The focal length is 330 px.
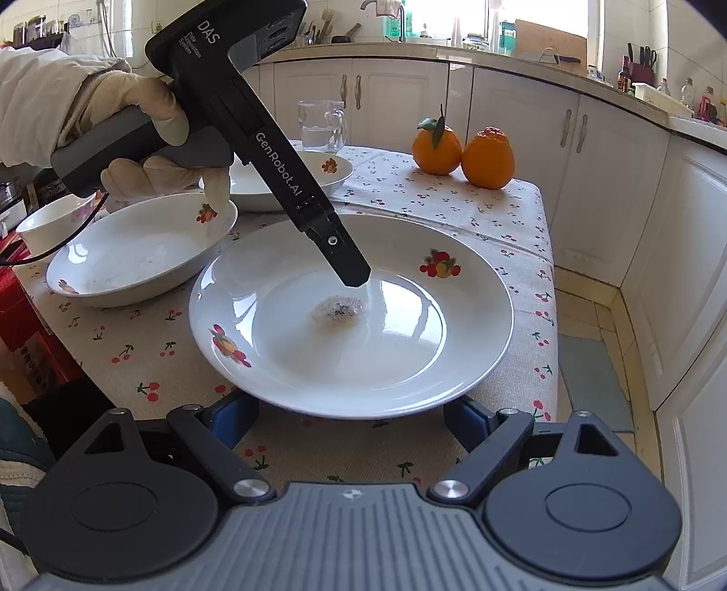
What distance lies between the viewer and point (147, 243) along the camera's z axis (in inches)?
11.03

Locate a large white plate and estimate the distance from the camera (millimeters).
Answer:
(409, 346), 170 millimeters

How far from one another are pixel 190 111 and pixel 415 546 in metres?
0.194

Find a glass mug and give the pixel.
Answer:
[321,125]

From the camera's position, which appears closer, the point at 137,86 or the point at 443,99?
the point at 137,86

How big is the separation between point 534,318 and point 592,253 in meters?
1.181

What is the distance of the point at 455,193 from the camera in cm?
41.8

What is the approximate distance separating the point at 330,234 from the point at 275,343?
6.1 centimetres

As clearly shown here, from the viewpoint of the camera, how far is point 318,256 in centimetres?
22.0

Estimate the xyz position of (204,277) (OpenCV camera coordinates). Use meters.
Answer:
(-0.078, -0.018, 0.168)

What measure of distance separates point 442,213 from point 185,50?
31.1cm

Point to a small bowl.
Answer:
[50,223]

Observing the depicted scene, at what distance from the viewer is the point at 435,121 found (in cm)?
42.9

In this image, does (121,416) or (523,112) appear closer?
(121,416)

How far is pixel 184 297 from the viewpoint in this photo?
22.6 cm

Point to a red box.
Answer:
(27,337)

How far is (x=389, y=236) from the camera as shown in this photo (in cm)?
24.9

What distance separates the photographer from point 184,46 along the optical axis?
0.104 meters

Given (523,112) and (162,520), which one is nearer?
(162,520)

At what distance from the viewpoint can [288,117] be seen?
1295mm

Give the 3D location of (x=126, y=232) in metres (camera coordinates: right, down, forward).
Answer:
(-0.230, -0.082, 0.285)
